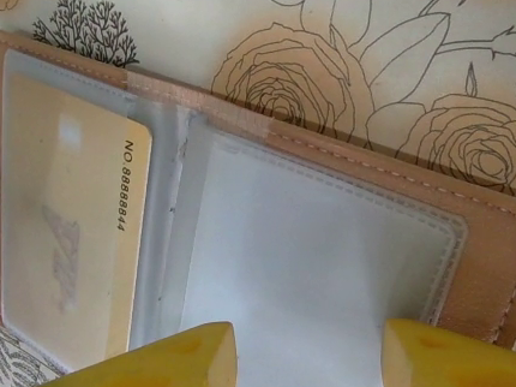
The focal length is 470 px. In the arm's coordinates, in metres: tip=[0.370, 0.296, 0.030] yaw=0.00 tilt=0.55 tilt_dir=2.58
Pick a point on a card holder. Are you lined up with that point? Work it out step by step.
Card holder: pixel (295, 236)
Spot straight below the gripper: (329, 321)
Error right in the image ~ -0.007 m
Error up in the image ~ 0.019 m
Image right, in the arm's axes = (cos(yaw), sin(yaw)) = (cos(0.00), sin(0.00)) = (1.000, 0.000)
Image up, in the arm's axes = (-sin(yaw), cos(yaw)) = (0.000, 1.000)
Move = error right * image right + error up * image up = -0.007 * (1.000, 0.000) + 0.019 * (0.000, 1.000) = (-0.007, 0.019) m
Goal = tip + move = (0.370, 0.296) + (-0.007, 0.019) = (0.363, 0.315) m
Length of the move = sqrt((-0.007)**2 + 0.019**2) = 0.02025 m
Lined up (within 0.02 m)? 0.02025 >= 0.02, so no
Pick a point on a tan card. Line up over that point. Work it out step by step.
Tan card: pixel (75, 170)
Spot straight below the gripper: (329, 321)
Error right in the image ~ -0.074 m
Error up in the image ~ 0.030 m
Image right, in the arm's axes = (cos(yaw), sin(yaw)) = (cos(0.00), sin(0.00)) = (1.000, 0.000)
Image up, in the arm's axes = (-sin(yaw), cos(yaw)) = (0.000, 1.000)
Move = error right * image right + error up * image up = -0.074 * (1.000, 0.000) + 0.030 * (0.000, 1.000) = (-0.074, 0.030) m
Goal = tip + move = (0.370, 0.296) + (-0.074, 0.030) = (0.296, 0.326) m
Length of the move = sqrt((-0.074)**2 + 0.030**2) = 0.080 m
Lined up already (within 0.02 m)? 0.080 >= 0.02, so no
